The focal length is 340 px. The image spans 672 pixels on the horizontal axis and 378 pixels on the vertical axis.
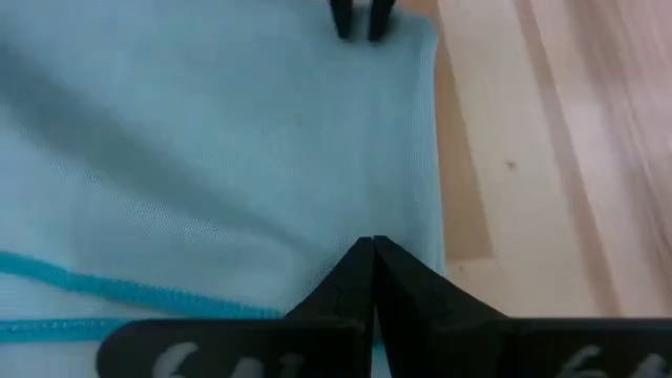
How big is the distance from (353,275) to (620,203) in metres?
0.121

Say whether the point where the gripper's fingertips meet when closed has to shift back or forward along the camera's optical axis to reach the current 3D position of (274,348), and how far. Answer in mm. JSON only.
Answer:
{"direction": "back", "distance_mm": 74}

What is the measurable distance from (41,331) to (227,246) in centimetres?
5.9

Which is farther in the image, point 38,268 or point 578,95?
point 578,95

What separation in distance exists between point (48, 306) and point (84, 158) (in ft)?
0.156

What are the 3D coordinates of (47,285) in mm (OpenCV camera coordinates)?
(-90, 29, 104)

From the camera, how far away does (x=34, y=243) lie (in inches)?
4.19

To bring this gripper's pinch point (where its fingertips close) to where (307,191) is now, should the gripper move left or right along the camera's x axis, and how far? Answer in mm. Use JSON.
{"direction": "left", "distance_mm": 21}

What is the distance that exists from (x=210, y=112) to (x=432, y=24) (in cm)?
9.6

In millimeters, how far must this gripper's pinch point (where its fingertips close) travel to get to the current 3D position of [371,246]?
14

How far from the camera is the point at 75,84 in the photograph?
0.390ft

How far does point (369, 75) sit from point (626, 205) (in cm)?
11.2

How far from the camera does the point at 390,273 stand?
3.15 inches

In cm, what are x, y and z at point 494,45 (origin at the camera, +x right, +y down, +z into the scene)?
(6.6, -6.3, 14.4)

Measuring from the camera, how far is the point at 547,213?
12.7 centimetres

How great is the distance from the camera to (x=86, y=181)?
112 mm

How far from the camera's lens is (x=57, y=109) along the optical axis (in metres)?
0.117

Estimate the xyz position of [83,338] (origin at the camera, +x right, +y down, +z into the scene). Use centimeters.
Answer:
(-7.8, 4.4, 10.2)

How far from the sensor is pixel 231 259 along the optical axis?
111 mm

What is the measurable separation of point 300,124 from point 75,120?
78mm

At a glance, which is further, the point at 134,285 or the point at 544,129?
the point at 544,129

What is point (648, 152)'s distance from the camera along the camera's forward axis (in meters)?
0.138

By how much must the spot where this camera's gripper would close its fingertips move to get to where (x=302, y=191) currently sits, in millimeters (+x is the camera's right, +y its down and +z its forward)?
(-23, -19, 8)

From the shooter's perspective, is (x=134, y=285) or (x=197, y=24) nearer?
(x=134, y=285)

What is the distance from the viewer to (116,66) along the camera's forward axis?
122 millimetres
